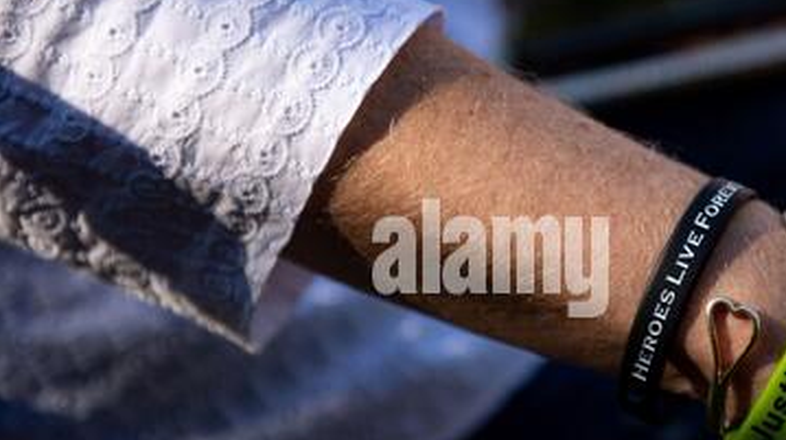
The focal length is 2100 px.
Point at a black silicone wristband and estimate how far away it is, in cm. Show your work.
Pixel: (673, 294)
Opposite edges: (625, 408), (721, 180)
Size in pixels = √((721 − 625)² + (408 − 180)²) = 247 px
Physical size ≈ 5.9 cm
Depth = focal length × physical size / size in pixels = 2100 × 5.9 / 247 = 50.2 cm
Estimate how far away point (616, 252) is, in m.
0.51
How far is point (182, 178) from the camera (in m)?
0.51
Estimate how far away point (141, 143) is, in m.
0.50
